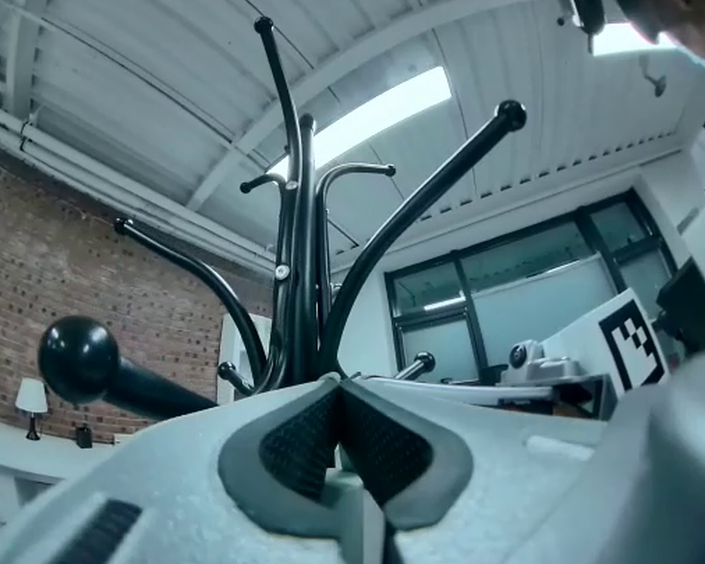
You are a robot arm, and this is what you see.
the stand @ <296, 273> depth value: 15.0 cm.
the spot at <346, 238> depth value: 255.0 cm.
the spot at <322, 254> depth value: 18.3 cm.
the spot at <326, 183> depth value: 23.5 cm.
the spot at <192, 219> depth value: 139.2 cm.
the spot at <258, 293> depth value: 230.0 cm.
